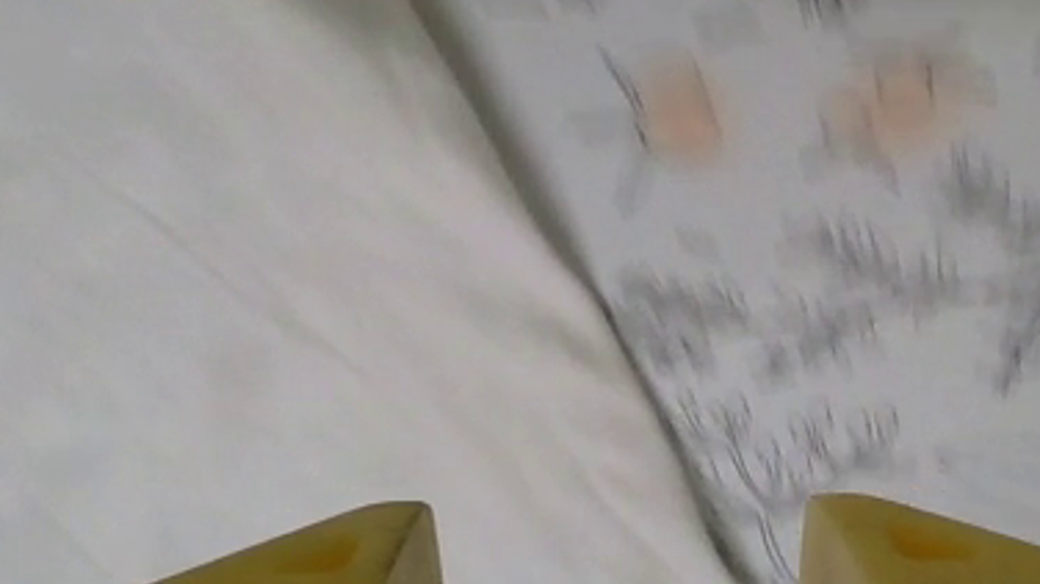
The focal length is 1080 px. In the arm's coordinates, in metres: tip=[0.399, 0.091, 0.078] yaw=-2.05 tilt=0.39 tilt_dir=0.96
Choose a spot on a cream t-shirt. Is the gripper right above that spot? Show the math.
Cream t-shirt: pixel (48, 167)
Going straight down, the gripper lands at: (789, 233)
Gap right in the picture ≈ -0.135 m
Gap up in the picture ≈ -0.009 m (measured parallel to the ground, though from here the point appears above the landing spot)
Picture right, in the arm's axes = (cos(yaw), sin(yaw)) = (cos(-2.05), sin(-2.05)) = (-0.461, -0.887)
Picture up, in the arm's axes = (-sin(yaw), cos(yaw)) = (0.887, -0.461)
Move = gap right × picture right + gap up × picture up = -0.135 × (-0.461, -0.887) + (-0.009) × (0.887, -0.461) = (0.054, 0.124) m
Target = tip + move = (0.399, 0.091) + (0.054, 0.124) = (0.453, 0.215) m
Length of the move = √(0.054² + 0.124²) = 0.135 m
Lined up (within 0.02 m)? 0.135 ≥ 0.02, so no
